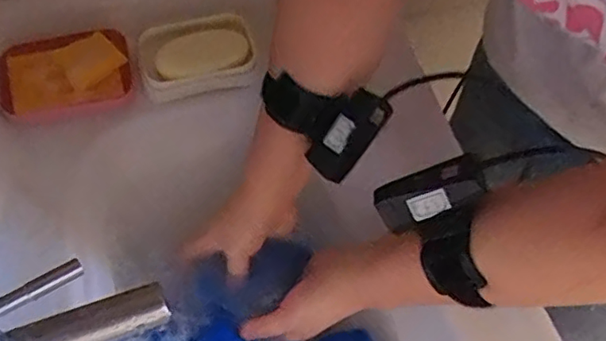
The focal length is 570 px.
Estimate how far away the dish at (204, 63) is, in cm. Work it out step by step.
Opposite edges: (140, 69), (255, 46)
Actual size ≈ 11.9 cm
Size in the image = √((255 − 140)² + (69 − 46)²) = 117 px
Distance = focal length × actual size / size in the image = 570 × 11.9 / 117 = 58.0 cm
